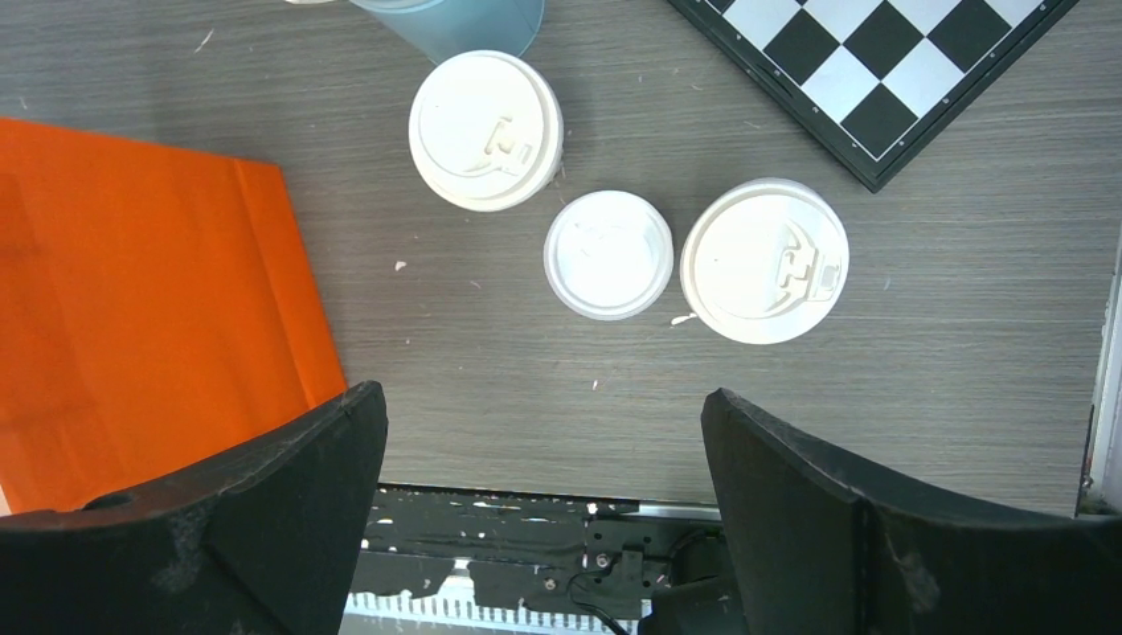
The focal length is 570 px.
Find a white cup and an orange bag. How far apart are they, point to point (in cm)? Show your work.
White cup: at (484, 115), depth ≈ 31.8 cm
Orange bag: at (170, 356), depth ≈ 32.6 cm
Gap across the image ≈ 22.6 cm
Depth gap = 32.6 − 31.8 = 0.8 cm
Distance = √(gap across the image² + depth gap²) = √(22.6² + 0.8²) = 22.6 cm
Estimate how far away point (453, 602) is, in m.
0.513
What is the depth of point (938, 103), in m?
0.369
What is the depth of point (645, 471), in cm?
46.6
